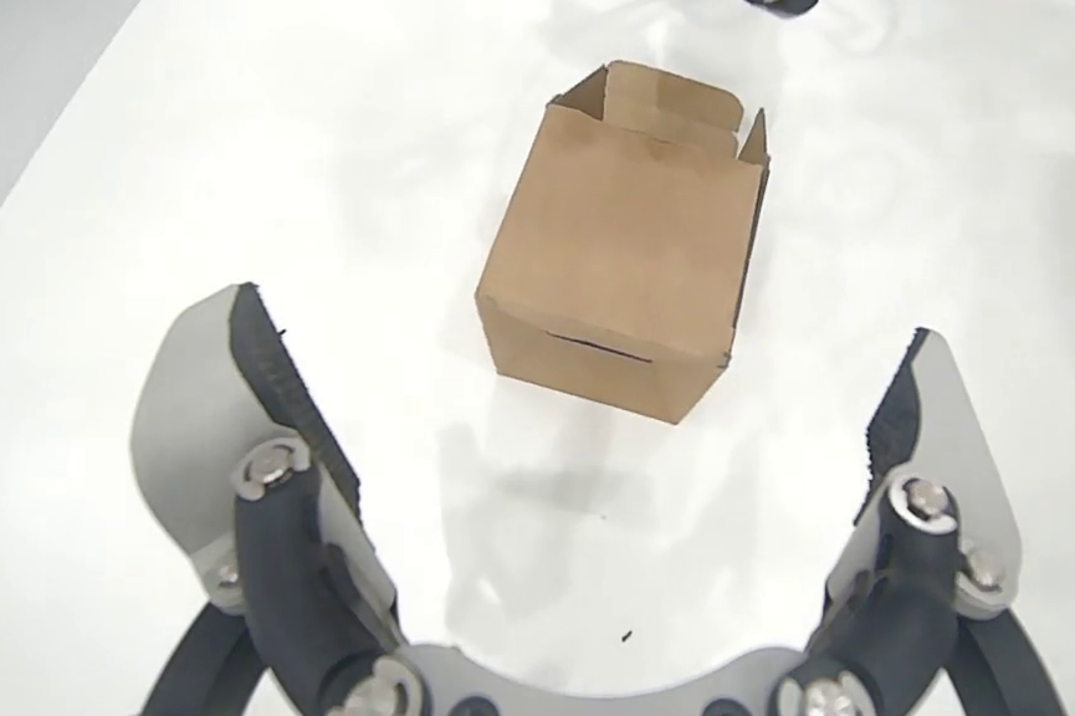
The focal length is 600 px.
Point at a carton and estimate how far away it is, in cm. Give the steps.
Location: (633, 243)
Edge pixels: (510, 202), (747, 270)
Span in the image = √((747 − 510)² + (270 − 202)²) = 247 px
True span ≈ 8.0 cm
Depth = focal length × true span ÷ span in the image = 600 × 8.0 ÷ 247 = 19.4 cm
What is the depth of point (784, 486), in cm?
24.8
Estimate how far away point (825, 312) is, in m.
0.28
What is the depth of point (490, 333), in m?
0.21
